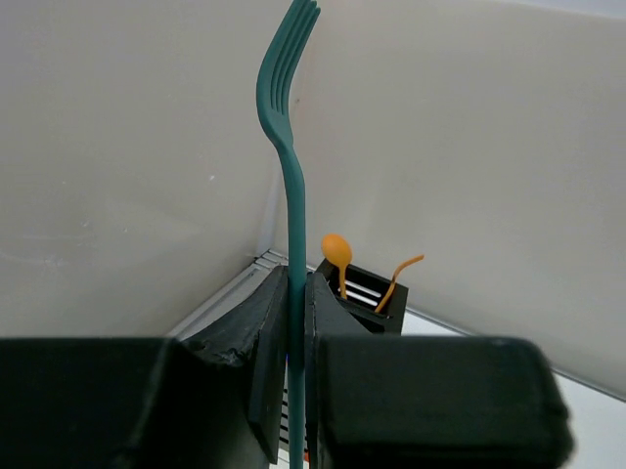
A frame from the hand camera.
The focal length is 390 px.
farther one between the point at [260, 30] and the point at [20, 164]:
The point at [260, 30].
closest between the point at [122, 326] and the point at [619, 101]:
The point at [122, 326].
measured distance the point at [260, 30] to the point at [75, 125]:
0.292 m.
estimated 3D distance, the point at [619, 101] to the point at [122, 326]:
0.699 m.
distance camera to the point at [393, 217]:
0.682 m.
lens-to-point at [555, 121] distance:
0.552 m.
